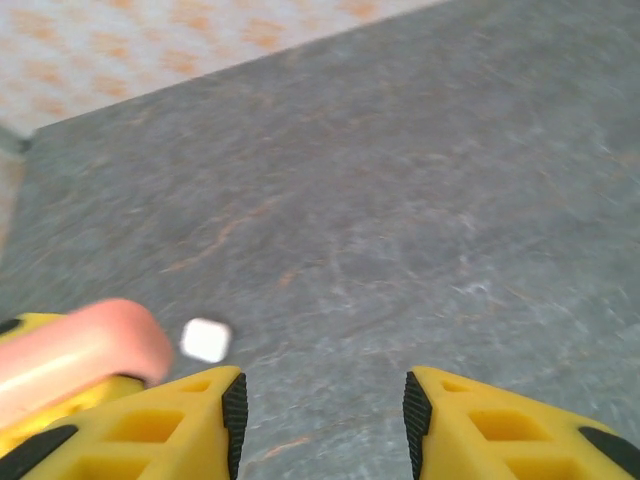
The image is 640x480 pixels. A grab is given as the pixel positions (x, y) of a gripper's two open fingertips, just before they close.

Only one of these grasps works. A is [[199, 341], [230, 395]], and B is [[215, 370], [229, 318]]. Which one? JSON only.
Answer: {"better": "B", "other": "finger_hits_object"}

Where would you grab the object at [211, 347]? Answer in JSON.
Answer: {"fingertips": [[202, 367], [217, 313]]}

